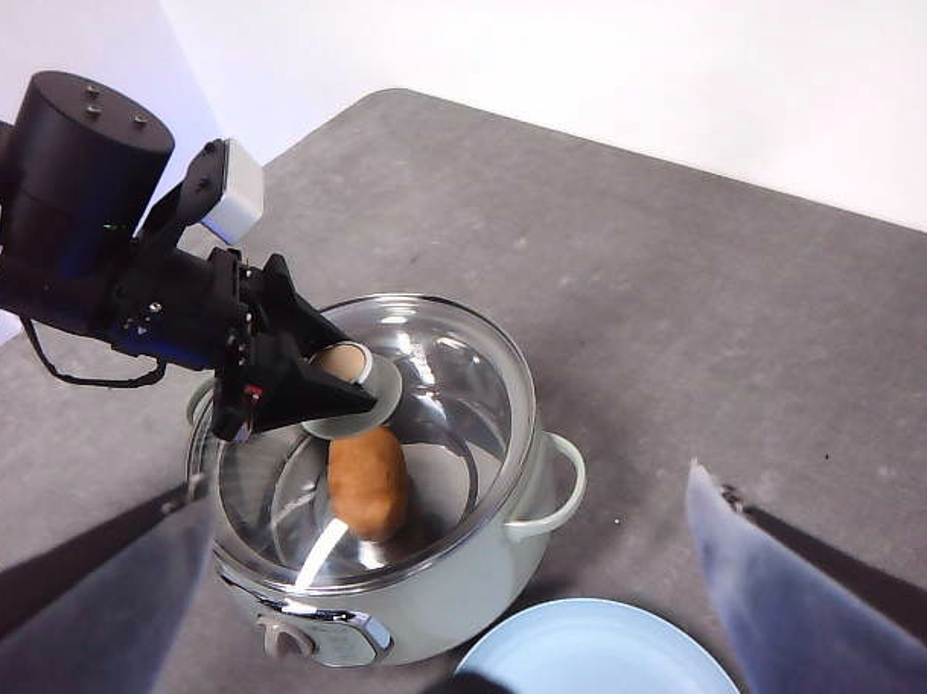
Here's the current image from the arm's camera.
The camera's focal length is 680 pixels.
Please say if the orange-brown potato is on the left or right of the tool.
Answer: left
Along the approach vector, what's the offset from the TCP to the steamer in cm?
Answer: 22.6cm
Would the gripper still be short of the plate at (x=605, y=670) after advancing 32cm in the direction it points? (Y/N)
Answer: N
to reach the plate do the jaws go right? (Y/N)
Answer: Y
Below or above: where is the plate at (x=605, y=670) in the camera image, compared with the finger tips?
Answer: below
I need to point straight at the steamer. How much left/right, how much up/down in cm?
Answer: 0.3cm to the right, then 20.6cm down
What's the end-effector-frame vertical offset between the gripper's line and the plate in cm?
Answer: 28.1cm down
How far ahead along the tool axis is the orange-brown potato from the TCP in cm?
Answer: 29.0cm
